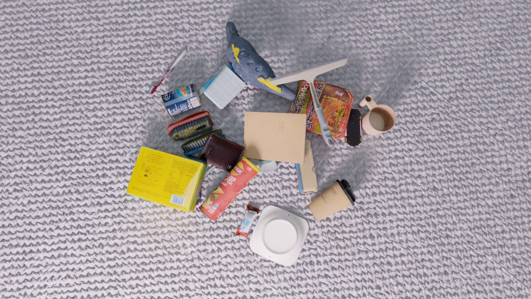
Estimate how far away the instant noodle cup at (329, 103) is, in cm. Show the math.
Edge pixels: (293, 101), (349, 117)
Physical span parallel to the image plane ≈ 18.4 cm
Span in pixels = √((349 − 293)² + (117 − 101)²) = 58 px
Focal length ≈ 380 px
Depth = focal length × physical span / span in pixels = 380 × 18.4 / 58 = 120.6 cm
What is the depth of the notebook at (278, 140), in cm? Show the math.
Edge pixels: (243, 136), (305, 136)
Physical span parallel to the image plane ≈ 19.1 cm
Span in pixels = 305 − 243 = 62 px
Depth = focal length × physical span / span in pixels = 380 × 19.1 / 62 = 117.1 cm
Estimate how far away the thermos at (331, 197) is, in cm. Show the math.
Edge pixels: (310, 210), (351, 188)
Physical span parallel to the image plane ≈ 14.5 cm
Span in pixels = √((351 − 310)² + (210 − 188)²) = 47 px
Depth = focal length × physical span / span in pixels = 380 × 14.5 / 47 = 117.2 cm
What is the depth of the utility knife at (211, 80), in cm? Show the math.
Edge pixels: (199, 90), (233, 69)
Physical span parallel to the image plane ≈ 13.2 cm
Span in pixels = √((233 − 199)² + (90 − 69)²) = 40 px
Depth = focal length × physical span / span in pixels = 380 × 13.2 / 40 = 125.4 cm
